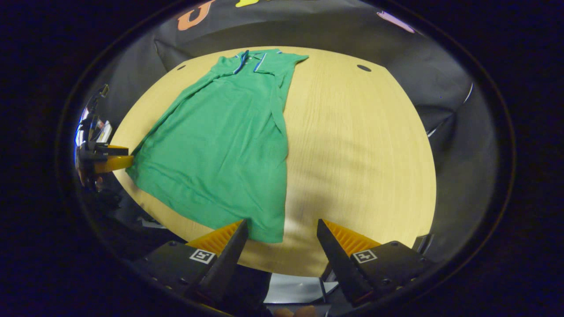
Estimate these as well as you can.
<question>Give the pixel coordinates of the collar.</question>
<answer>(249, 59)</answer>
